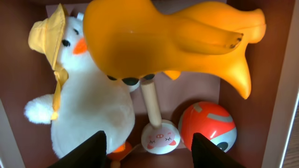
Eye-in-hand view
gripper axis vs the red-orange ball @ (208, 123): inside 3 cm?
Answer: nope
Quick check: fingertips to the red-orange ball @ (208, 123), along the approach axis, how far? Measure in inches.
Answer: For the fingertips to be even with the red-orange ball @ (208, 123), the arm must advance 1.7 in.
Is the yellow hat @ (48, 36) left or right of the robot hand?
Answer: The side of the gripper that the yellow hat @ (48, 36) is on is the left.
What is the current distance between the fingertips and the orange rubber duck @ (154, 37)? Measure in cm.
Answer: The separation between the fingertips and the orange rubber duck @ (154, 37) measures 6.4 cm.
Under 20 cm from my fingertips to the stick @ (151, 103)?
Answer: yep
